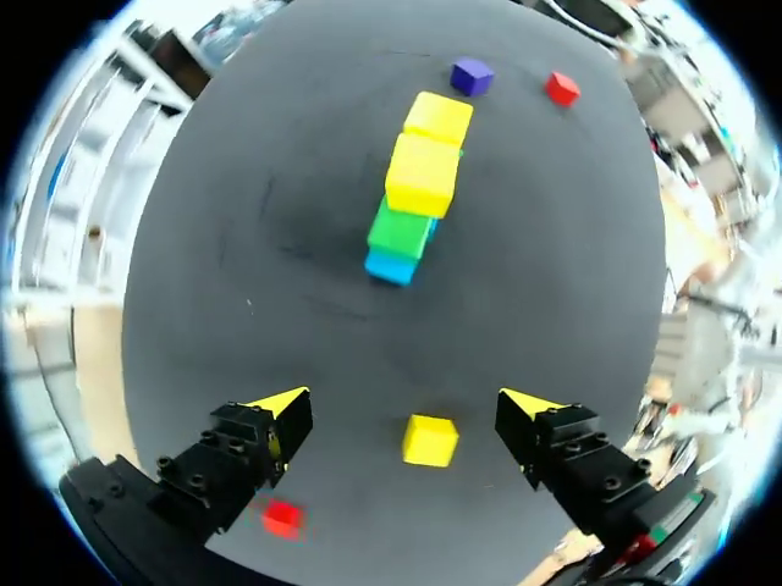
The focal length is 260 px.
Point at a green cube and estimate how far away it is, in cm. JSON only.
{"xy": [397, 232], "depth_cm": 13.4}
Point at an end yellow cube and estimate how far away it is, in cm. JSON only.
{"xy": [435, 116], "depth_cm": 10.5}
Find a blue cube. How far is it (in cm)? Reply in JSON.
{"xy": [473, 84], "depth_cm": 17.7}
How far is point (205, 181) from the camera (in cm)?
18.9
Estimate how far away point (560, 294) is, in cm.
19.4
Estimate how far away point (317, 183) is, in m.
0.192
